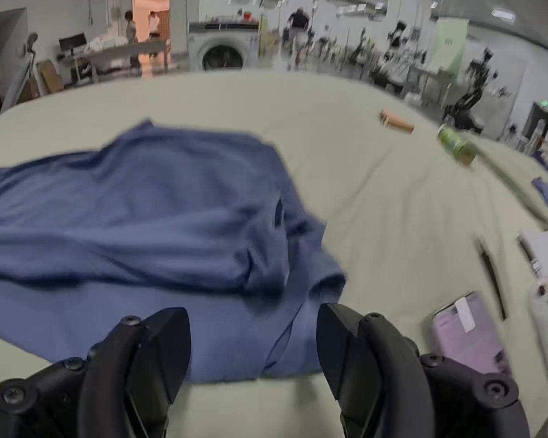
depth from camera for the surface at column 370, row 159
Measure in centimeters. Tell me briefly.
I'd say 33.5 cm.
Which is at less depth: the surface at column 418, row 173 or the surface at column 296, row 110? Tell me briefly.
The surface at column 418, row 173.
How far does the surface at column 209, row 102 lie from the point of view of this shot in centimeters? Tell me briefly.
Depth: 46.6 cm.
